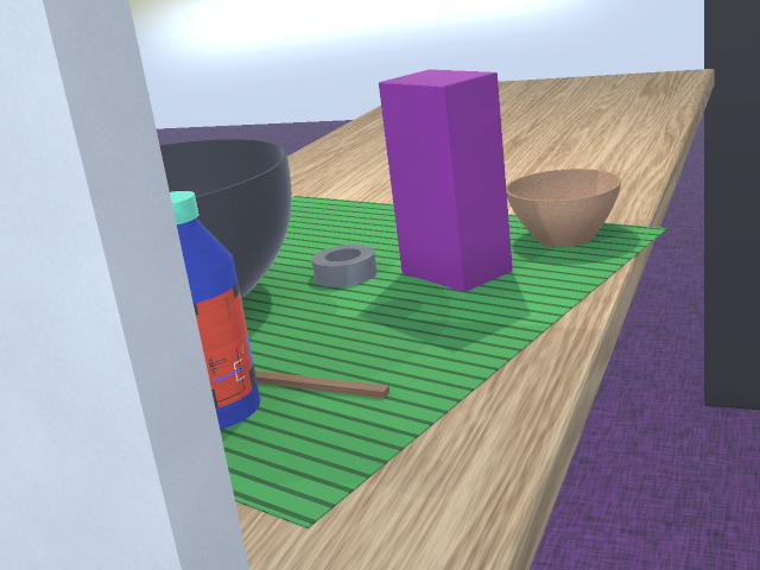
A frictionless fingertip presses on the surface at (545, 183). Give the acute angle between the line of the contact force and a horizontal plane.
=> Around 18°
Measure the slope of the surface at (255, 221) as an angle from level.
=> Around 83°
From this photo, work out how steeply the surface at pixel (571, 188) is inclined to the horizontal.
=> Around 67°
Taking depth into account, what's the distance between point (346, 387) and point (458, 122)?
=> Around 22.8 centimetres
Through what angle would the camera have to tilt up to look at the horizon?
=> Around 21°
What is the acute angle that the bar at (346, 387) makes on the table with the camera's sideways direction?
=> Around 26°
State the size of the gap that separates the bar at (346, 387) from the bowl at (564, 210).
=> Around 25.9 centimetres
